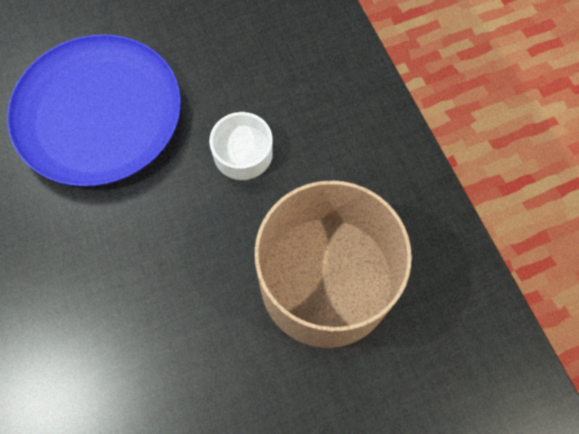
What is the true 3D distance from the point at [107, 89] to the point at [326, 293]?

Approximately 13.1 in

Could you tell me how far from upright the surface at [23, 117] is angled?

Approximately 61°

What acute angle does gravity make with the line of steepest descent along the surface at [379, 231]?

Approximately 0°

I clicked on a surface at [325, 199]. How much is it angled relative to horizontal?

Approximately 90°

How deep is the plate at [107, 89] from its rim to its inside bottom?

Approximately 0.7 in

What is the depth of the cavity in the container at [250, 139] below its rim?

Approximately 1.0 in

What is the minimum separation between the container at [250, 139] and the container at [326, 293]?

Approximately 2.7 in

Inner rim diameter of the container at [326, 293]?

Approximately 5.0 in

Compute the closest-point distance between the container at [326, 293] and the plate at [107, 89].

Approximately 5.9 in

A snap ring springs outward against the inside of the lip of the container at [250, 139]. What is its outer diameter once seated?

Approximately 2.3 in

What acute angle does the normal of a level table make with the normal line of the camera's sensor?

Approximately 20°

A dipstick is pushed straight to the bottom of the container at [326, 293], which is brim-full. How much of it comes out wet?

Approximately 3.6 in

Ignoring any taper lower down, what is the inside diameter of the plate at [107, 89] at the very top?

Approximately 7.1 in

